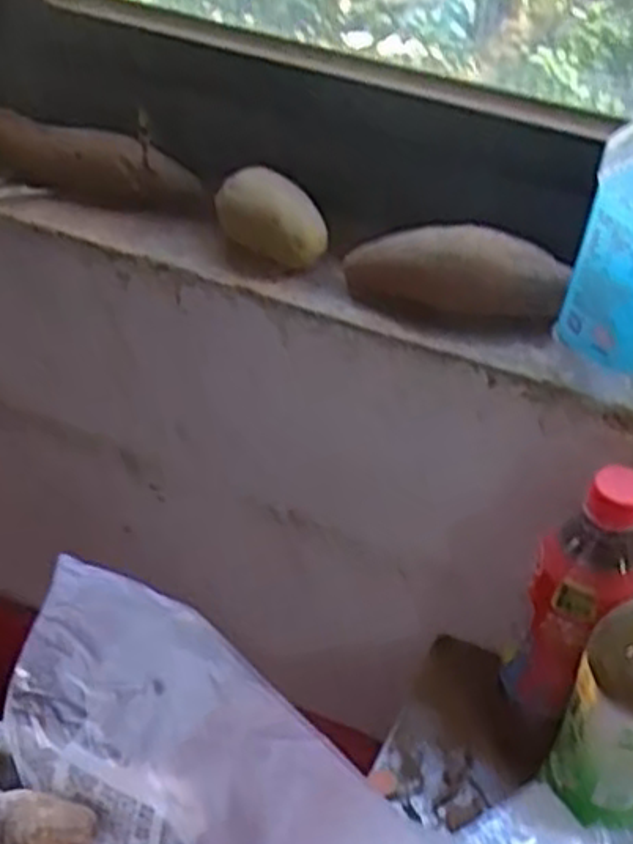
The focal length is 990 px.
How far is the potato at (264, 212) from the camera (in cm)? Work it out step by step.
Opposite edges: (220, 186), (325, 253)
Actual size ≈ 7.3 cm
Size in the image = √((325 − 220)² + (253 − 186)²) = 125 px
Depth = focal length × actual size / size in the image = 990 × 7.3 / 125 = 57.8 cm
